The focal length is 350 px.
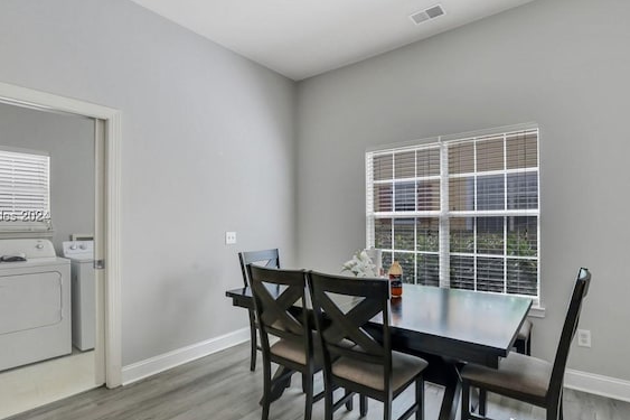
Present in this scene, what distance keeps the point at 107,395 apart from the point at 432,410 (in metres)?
2.37

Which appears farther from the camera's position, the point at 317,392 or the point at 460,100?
the point at 460,100

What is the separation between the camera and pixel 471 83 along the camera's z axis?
3.15 metres

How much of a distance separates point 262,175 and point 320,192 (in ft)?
2.39

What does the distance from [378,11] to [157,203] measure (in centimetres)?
254

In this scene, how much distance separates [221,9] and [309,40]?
90 cm

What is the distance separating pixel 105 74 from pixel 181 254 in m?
1.60

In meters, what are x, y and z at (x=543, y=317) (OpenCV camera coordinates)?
(1.83, 0.86, 2.73)

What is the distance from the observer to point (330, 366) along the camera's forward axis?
191cm

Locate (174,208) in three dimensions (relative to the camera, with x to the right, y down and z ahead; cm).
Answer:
(-128, -1, 320)

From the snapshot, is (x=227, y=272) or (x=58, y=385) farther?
(x=227, y=272)

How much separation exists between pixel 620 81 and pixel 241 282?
3698mm

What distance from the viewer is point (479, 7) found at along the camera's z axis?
2.95 meters

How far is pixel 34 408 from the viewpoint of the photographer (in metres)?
2.43

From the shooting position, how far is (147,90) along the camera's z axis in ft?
9.96

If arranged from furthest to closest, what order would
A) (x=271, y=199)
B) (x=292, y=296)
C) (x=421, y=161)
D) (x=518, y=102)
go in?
(x=271, y=199) > (x=421, y=161) > (x=518, y=102) > (x=292, y=296)

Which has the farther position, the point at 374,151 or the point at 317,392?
the point at 374,151

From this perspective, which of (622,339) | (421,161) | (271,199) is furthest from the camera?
(271,199)

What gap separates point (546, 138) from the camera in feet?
9.05

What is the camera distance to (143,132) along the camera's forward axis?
300 centimetres

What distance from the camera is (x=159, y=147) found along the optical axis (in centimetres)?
311

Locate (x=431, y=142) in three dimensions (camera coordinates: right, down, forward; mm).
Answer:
(1132, -651, 3384)

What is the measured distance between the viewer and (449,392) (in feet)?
6.25
